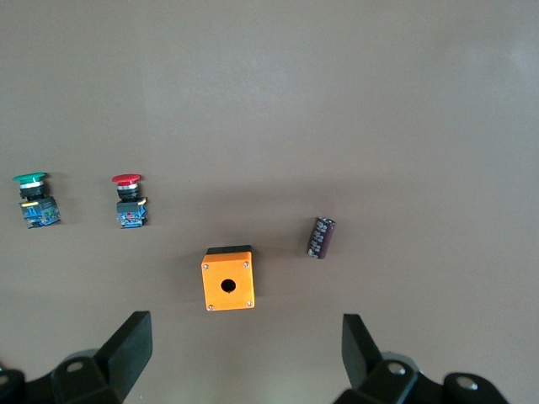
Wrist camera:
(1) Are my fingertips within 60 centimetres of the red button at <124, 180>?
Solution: Yes
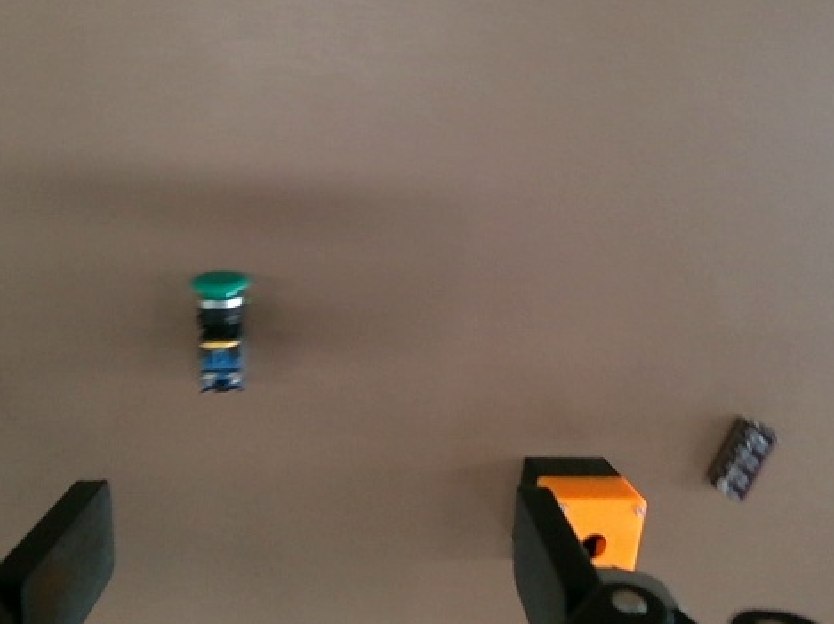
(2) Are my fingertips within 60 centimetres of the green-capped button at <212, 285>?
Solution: Yes
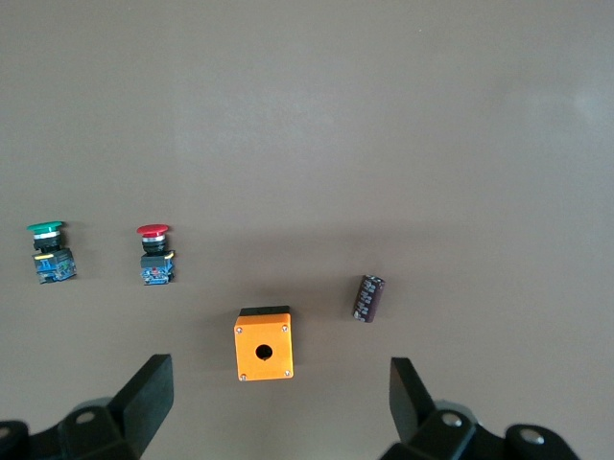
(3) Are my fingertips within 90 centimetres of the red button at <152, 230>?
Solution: Yes
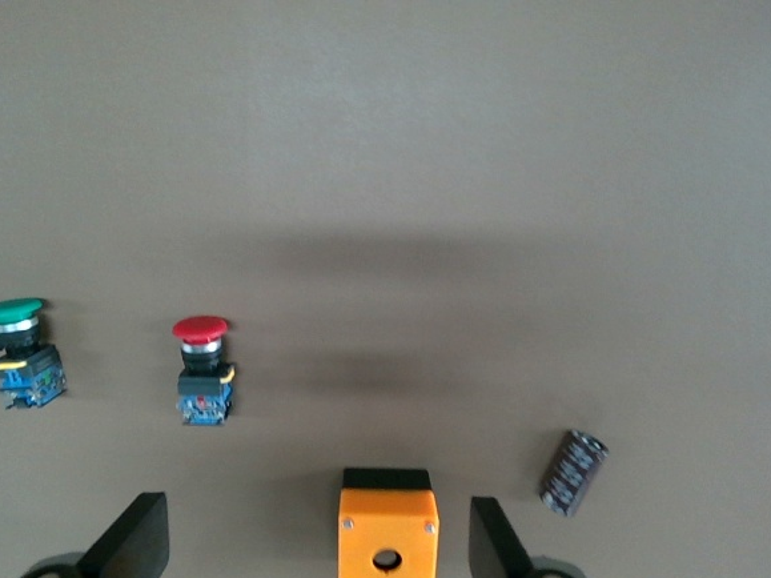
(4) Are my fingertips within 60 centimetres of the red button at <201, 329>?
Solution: Yes
